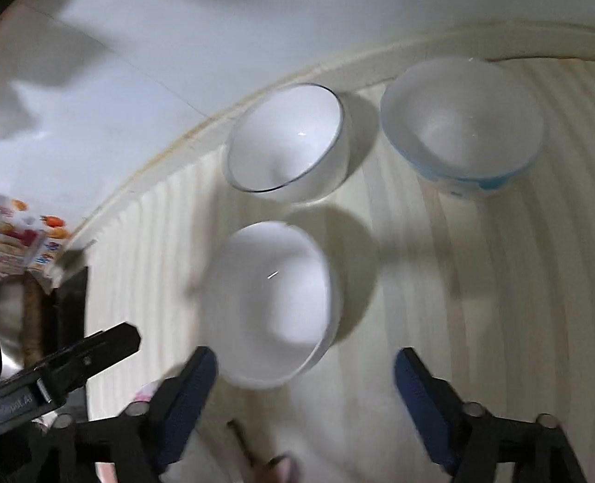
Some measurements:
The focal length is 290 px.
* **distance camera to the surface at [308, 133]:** 28.5 cm
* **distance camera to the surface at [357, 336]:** 20.5 cm
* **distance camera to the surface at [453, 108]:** 21.0 cm
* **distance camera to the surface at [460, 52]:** 21.1 cm
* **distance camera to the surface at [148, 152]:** 35.2 cm
